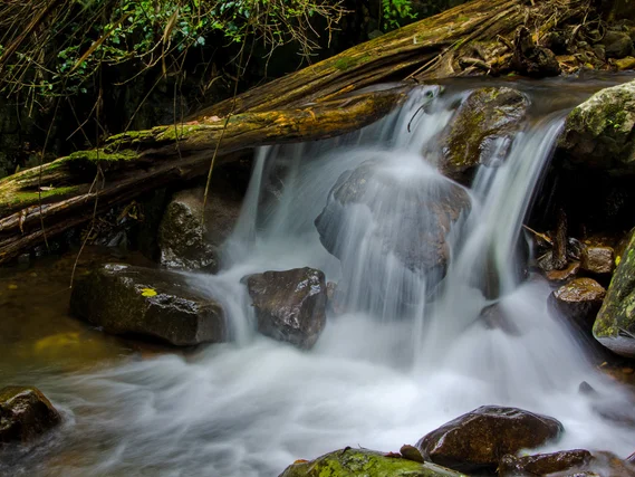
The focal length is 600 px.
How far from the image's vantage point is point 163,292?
5.09 m

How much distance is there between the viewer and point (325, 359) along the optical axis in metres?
5.04

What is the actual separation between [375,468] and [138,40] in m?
6.35

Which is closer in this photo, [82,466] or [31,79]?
[82,466]

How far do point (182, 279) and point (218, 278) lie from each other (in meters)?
0.51

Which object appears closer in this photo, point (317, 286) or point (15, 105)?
point (317, 286)

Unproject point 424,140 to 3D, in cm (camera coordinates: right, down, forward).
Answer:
(111, -102, 629)

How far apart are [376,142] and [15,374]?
4.16 m

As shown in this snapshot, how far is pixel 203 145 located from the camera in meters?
5.65

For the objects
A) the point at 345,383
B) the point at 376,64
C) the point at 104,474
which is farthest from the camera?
the point at 376,64

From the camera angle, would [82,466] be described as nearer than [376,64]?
Yes

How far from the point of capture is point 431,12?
823cm

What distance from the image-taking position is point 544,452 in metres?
3.46

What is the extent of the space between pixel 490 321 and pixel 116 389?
119 inches

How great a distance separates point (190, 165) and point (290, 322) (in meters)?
1.93

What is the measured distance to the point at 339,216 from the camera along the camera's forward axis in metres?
5.78

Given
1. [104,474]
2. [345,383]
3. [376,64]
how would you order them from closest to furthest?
[104,474]
[345,383]
[376,64]

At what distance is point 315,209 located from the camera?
6.66 m

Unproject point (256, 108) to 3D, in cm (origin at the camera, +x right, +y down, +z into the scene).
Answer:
(-66, -138, 646)

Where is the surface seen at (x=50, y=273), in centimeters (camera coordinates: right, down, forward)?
(-285, 37, 645)

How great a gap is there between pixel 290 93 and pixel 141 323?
119 inches

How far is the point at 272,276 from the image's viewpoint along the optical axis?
18.4 feet

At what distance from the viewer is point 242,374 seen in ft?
15.8
